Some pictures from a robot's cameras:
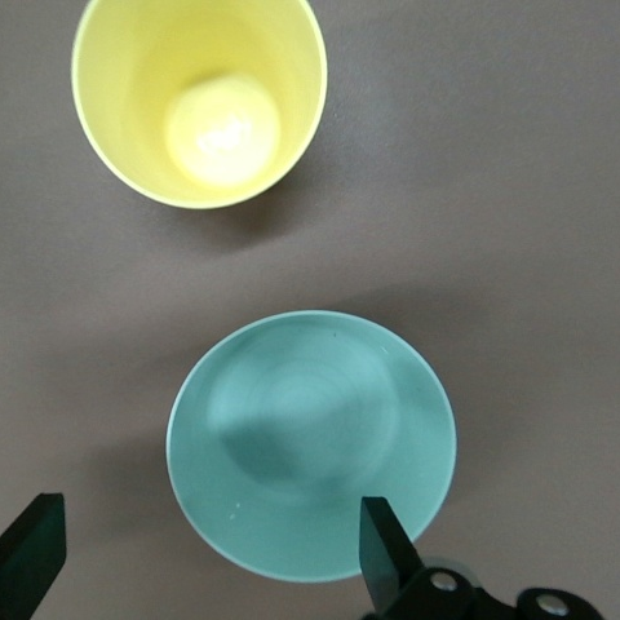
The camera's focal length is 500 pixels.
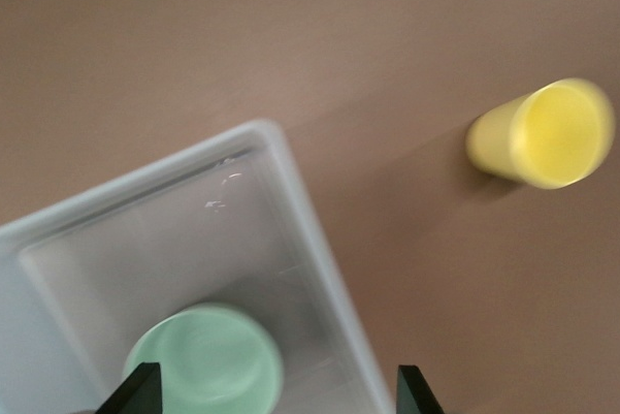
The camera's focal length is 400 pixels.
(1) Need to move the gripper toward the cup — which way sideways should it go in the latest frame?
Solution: Right
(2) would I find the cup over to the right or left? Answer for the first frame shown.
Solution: Left
